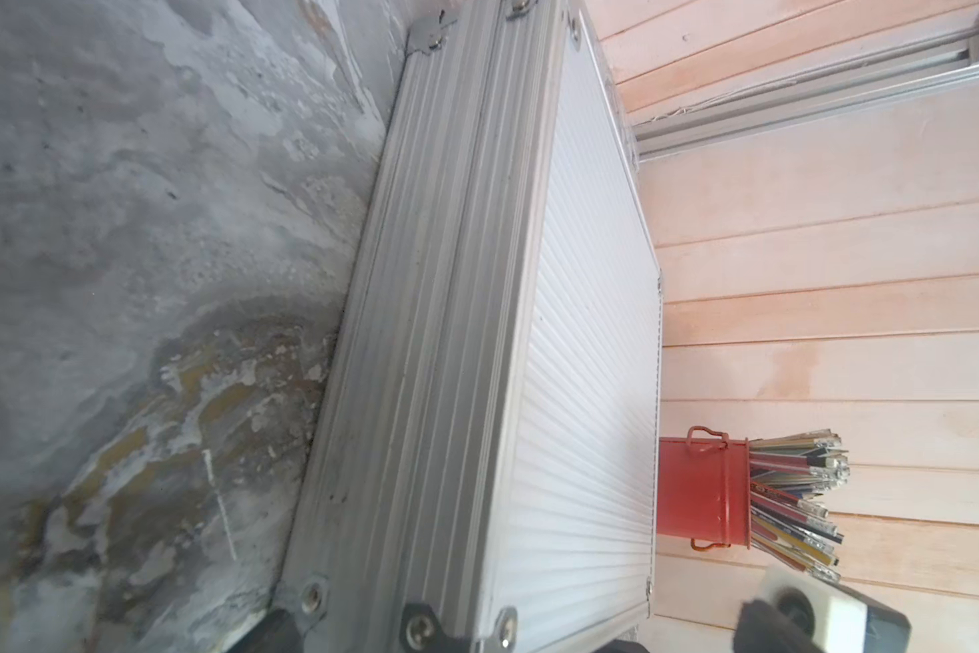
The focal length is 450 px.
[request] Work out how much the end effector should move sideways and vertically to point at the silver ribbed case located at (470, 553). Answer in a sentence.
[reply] To center the silver ribbed case located at (470, 553) on the tool axis, the gripper moves 0.011 m to the left and 0.010 m up.
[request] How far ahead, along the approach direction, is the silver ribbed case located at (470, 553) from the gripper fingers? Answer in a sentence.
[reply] The axial distance from the jaws to the silver ribbed case located at (470, 553) is 0.009 m.
